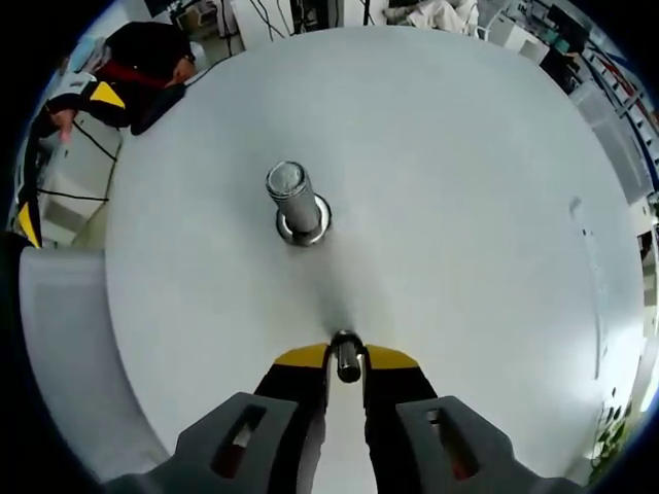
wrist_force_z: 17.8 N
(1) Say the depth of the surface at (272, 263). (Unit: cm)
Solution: The distance between the camera and the surface at (272, 263) comes out to 15.0 centimetres.
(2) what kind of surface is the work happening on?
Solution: It's a smooth, pale grey-white tabletop.
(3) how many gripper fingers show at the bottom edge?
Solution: Two fingers are visible.
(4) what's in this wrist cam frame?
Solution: A fisheye view of a gripper holding a small metal pin over a pale tabletop, with a threaded metal bolt standing on its head nearby.
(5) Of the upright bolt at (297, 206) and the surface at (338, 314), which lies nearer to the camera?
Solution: Between the surface at (338, 314) and the upright bolt at (297, 206), the nearer to the camera turns out to be the upright bolt at (297, 206).
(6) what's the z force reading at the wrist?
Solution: 17.8 N
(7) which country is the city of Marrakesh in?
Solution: Morocco
